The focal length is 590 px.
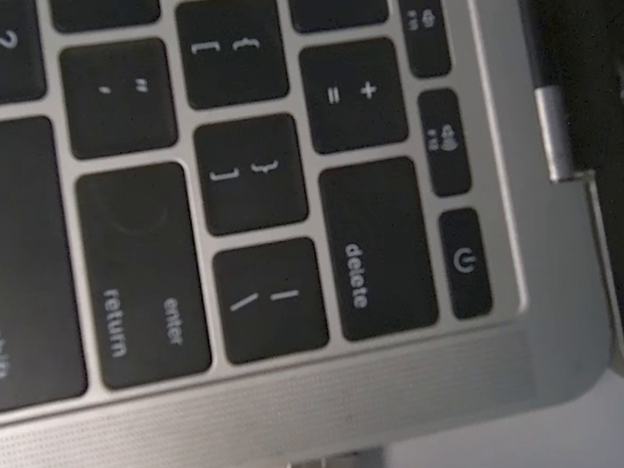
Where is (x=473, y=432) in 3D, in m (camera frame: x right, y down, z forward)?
(0.028, 0.032, 0.105)

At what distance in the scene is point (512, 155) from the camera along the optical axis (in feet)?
0.331

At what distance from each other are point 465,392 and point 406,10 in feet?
0.199

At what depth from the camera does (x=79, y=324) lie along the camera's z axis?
9.0 cm

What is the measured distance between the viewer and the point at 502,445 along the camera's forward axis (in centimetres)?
10.7

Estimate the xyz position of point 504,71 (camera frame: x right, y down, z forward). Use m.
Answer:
(0.033, -0.026, 0.101)

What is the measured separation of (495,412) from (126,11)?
0.086m

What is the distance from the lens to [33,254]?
0.089m

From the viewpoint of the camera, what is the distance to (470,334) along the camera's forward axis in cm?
10.0

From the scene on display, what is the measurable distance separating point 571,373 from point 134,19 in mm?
91

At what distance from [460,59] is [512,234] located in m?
0.029

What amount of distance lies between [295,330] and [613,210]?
0.057m

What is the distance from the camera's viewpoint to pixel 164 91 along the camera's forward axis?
9.3 centimetres

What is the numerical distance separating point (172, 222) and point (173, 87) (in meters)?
0.020

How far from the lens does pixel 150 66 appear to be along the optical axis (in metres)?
0.093

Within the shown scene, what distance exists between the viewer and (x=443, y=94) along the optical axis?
0.099 meters

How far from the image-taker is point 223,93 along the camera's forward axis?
0.094 meters

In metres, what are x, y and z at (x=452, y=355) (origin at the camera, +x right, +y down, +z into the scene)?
(0.024, 0.019, 0.099)
